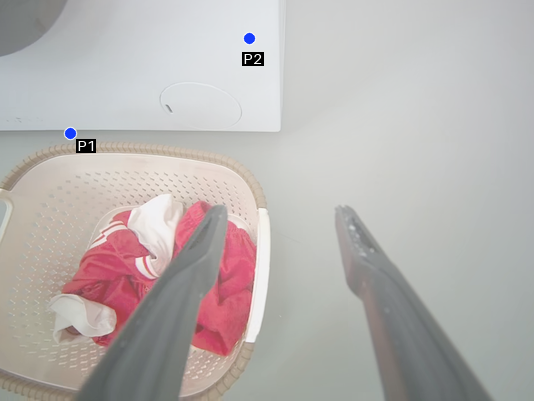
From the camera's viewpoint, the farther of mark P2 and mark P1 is mark P1.
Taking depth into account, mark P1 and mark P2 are 39.9 cm apart.
